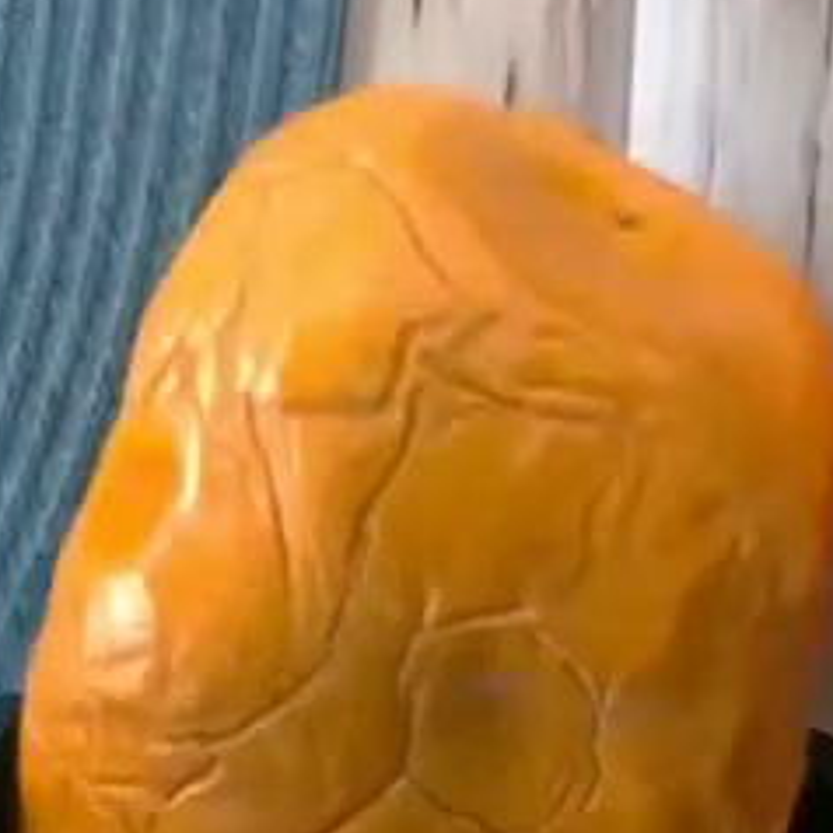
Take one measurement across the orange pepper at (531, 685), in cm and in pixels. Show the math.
Actual size ≈ 5.1 cm
Endpoints: (51, 607), (808, 731)
Size in the image = sqrt((808 - 51)^2 + (731 - 607)^2) = 767 px
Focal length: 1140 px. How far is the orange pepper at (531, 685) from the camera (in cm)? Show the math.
Depth = focal length * actual size / size in the image = 1140 * 5.1 / 767 = 7.6 cm
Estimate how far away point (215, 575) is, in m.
0.070
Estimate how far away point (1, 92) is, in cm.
12.5
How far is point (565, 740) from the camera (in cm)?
7.0
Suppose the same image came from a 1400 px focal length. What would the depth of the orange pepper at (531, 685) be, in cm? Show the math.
Depth = focal length * actual size / size in the image = 1400 * 5.1 / 767 = 9.3 cm
